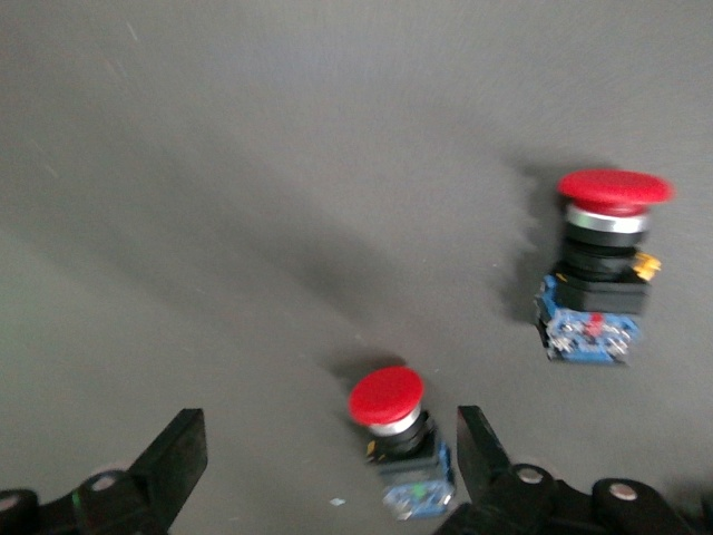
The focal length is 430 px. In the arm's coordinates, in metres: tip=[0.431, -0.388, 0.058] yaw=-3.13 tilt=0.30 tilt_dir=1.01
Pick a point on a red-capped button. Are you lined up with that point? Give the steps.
Red-capped button: at (390, 392)
Where the gripper would land: (361, 346)
Offset right in the image ≈ 0.018 m
Offset up in the image ≈ -0.010 m
Image right, in the arm's axes = (cos(yaw), sin(yaw)) = (cos(-3.13), sin(-3.13)) = (-1.000, -0.012)
Image up, in the arm's axes = (-sin(yaw), cos(yaw)) = (0.012, -1.000)
Move = offset right × image right + offset up × image up = 0.018 × (-1.000, -0.012) + (-0.010) × (0.012, -1.000) = (-0.018, 0.010) m
New position = tip + move = (0.431, -0.388) + (-0.018, 0.010) = (0.413, -0.378) m
Length of the move = √((-0.018)² + 0.010²) = 0.021 m
Lined up (within 0.02 m)? 0.021 ≥ 0.02, so no
